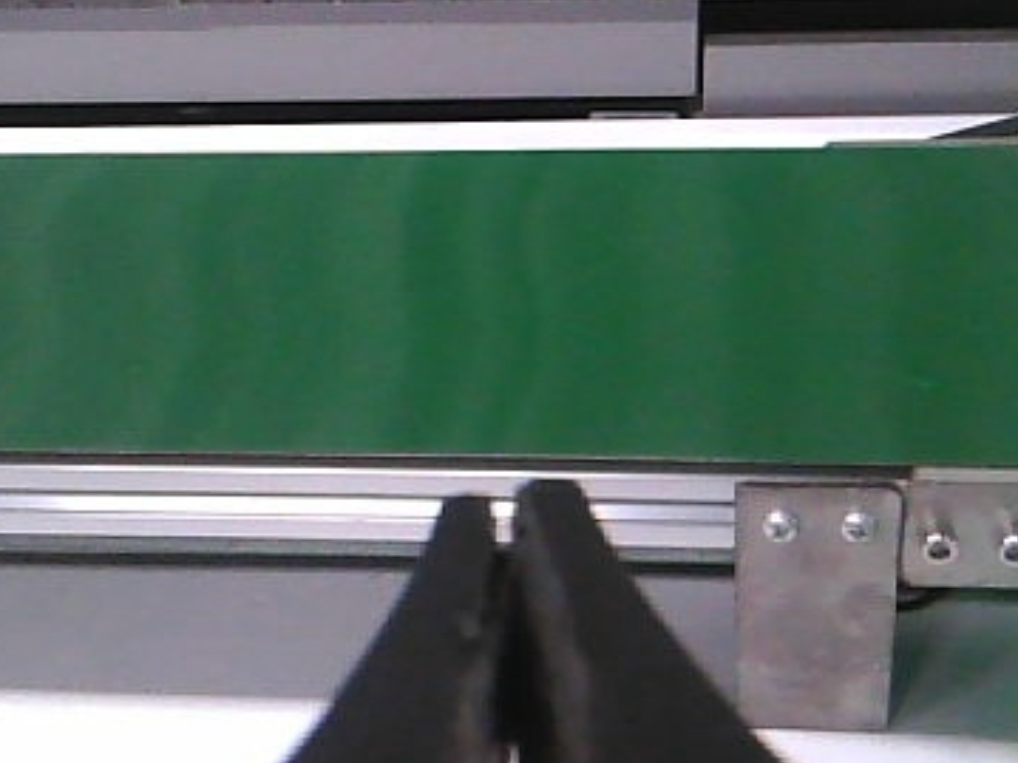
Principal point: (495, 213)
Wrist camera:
Can you work out the 3D position of the metal bracket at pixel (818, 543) relative to the camera? Please use x right, y down, z forward and give the numbers in m. Answer: (0.067, 0.068, 0.290)
